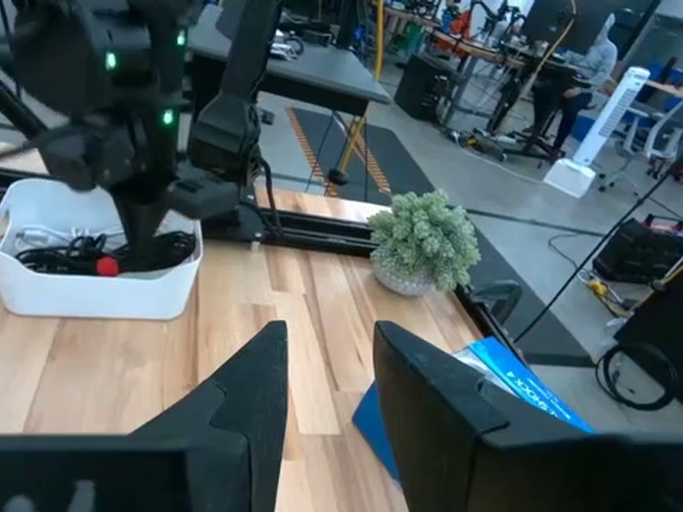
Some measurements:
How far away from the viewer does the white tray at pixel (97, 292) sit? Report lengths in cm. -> Roughly 44.1 centimetres.
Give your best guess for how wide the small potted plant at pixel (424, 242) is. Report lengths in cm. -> About 13.1 centimetres.
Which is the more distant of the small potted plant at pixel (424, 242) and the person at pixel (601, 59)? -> The person is the more distant one.
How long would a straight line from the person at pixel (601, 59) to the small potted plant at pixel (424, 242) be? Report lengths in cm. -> My estimate is 473.1 centimetres.
